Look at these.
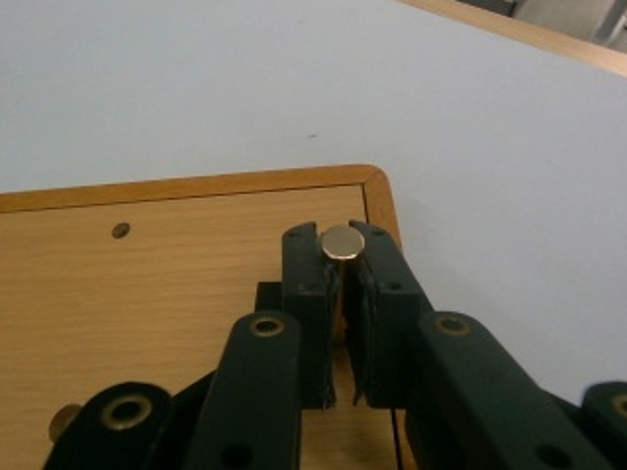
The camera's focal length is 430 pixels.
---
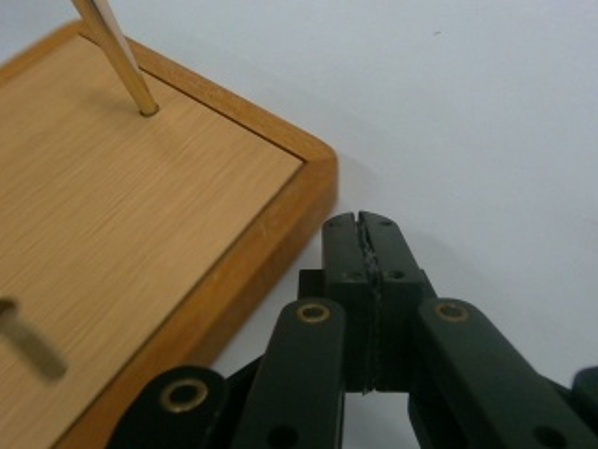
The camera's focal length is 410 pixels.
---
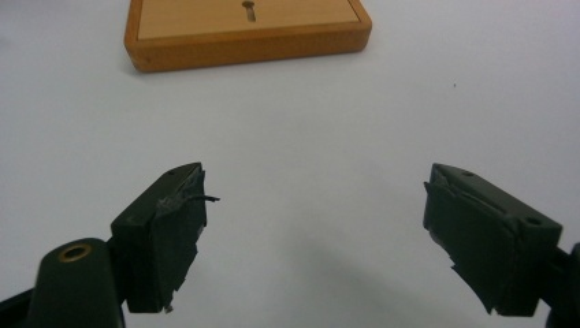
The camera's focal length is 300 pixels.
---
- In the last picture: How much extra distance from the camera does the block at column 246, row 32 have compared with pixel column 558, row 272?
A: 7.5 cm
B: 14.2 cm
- B
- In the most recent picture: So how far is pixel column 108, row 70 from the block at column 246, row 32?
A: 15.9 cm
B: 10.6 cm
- B
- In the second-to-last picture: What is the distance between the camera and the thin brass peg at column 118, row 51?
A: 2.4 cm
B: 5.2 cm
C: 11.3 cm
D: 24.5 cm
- C
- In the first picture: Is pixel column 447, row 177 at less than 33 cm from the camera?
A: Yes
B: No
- A
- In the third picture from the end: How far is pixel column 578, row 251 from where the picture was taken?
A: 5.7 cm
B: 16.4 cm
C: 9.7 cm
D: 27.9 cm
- B
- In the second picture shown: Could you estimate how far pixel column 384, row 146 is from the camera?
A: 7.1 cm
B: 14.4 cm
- B
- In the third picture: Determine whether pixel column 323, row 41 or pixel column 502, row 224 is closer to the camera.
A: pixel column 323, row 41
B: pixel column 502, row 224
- B
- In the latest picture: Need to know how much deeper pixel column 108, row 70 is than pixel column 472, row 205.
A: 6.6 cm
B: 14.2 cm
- B
